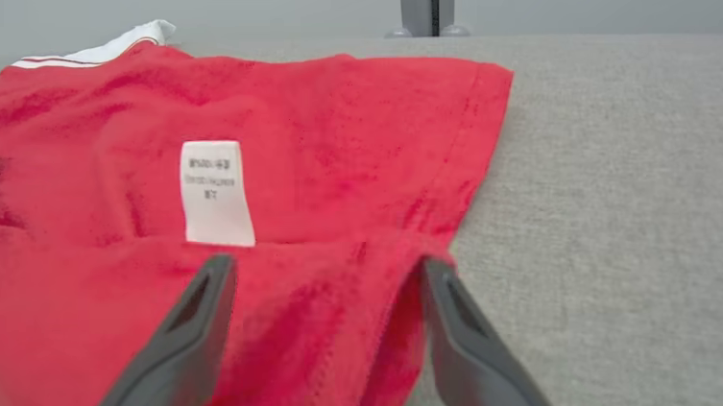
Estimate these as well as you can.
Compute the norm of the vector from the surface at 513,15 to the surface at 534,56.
approx 32.1 cm
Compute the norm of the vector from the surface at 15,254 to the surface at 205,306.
approx 15.3 cm
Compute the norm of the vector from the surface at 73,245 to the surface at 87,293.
approx 4.3 cm
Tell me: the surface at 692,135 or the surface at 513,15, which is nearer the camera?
The surface at 692,135.
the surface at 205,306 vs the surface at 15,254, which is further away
The surface at 15,254 is deeper.
